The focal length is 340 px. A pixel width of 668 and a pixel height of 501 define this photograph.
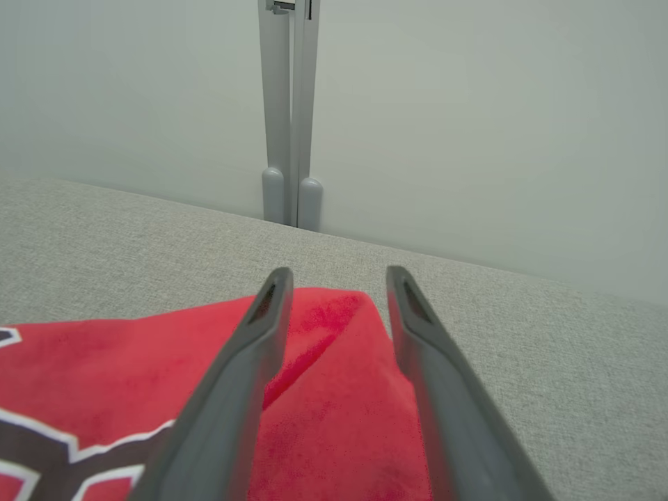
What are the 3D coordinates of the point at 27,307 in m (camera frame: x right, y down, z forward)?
(-0.200, 0.037, 0.212)

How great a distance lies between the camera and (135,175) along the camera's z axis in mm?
651

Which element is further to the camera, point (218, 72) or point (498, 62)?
point (218, 72)

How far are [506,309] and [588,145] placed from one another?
1.065 ft

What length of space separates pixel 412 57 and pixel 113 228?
38.0 centimetres

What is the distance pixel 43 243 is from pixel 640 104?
0.633 meters

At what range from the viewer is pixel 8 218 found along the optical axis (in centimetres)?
27.2

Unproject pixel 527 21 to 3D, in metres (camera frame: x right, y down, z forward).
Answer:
(0.211, -0.251, 0.370)

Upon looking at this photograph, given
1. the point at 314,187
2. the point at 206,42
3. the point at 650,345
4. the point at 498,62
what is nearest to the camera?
the point at 650,345

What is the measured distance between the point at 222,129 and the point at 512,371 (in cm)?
51.9

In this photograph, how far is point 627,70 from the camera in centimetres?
38.2

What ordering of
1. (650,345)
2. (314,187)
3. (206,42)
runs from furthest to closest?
1. (314,187)
2. (206,42)
3. (650,345)

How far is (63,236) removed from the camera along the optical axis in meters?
0.262

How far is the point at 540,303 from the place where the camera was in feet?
0.929

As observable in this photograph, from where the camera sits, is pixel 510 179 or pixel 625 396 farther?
pixel 510 179

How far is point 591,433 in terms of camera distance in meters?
0.204

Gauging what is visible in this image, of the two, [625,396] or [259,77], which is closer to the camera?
[625,396]

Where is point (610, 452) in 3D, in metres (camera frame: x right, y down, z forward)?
(0.161, 0.118, 0.197)

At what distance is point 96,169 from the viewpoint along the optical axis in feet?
2.161

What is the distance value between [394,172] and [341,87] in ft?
0.487

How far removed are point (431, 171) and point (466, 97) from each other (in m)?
0.115

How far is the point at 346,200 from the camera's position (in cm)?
58.8

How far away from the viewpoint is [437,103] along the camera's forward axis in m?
0.449
